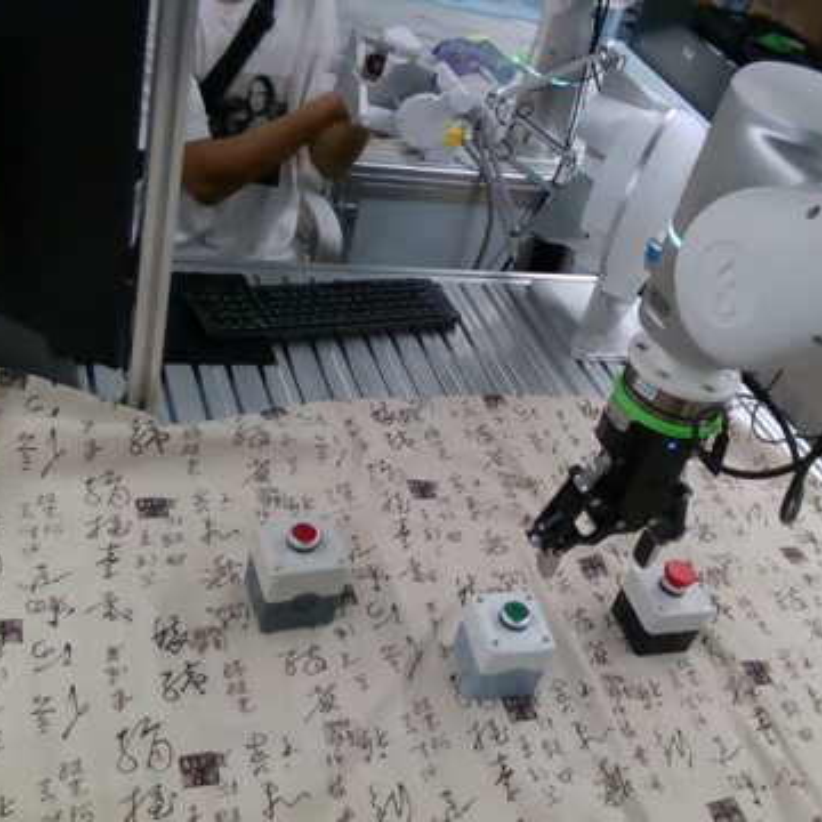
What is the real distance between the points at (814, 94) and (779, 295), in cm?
17.2
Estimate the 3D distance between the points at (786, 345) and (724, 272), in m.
0.05
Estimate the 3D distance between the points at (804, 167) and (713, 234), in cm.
9.7
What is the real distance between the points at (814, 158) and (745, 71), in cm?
8.6
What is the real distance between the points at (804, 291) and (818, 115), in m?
0.17
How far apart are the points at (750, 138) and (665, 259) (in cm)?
11.3
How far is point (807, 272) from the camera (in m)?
0.51
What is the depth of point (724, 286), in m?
0.55
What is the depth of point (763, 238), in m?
0.53
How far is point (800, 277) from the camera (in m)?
0.52
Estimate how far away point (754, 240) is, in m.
0.53
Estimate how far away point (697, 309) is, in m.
0.57
